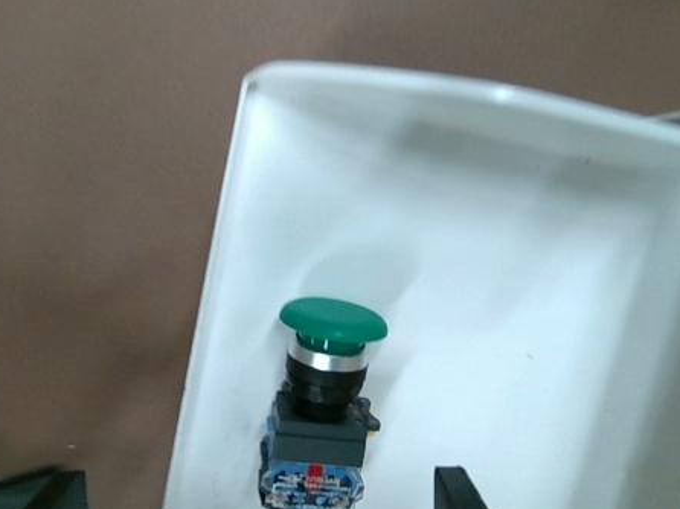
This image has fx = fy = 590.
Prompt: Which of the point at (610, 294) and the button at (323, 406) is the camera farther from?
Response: The more distant is the point at (610, 294).

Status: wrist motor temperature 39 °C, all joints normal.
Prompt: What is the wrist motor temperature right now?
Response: 39 °C

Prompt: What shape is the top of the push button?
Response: It is a wide, rounded mushroom-like dome.

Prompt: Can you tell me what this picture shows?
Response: A green-topped push button switch lies in a white tray on a brown surface, with dark gripper tips at the bottom edge.

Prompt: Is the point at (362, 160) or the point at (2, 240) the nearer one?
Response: I'd say the point at (362, 160).

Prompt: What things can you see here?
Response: A push button, a white tray, gripper fingertips, a brown surface

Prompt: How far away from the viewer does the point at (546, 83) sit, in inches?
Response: It's about 12.5 inches away.

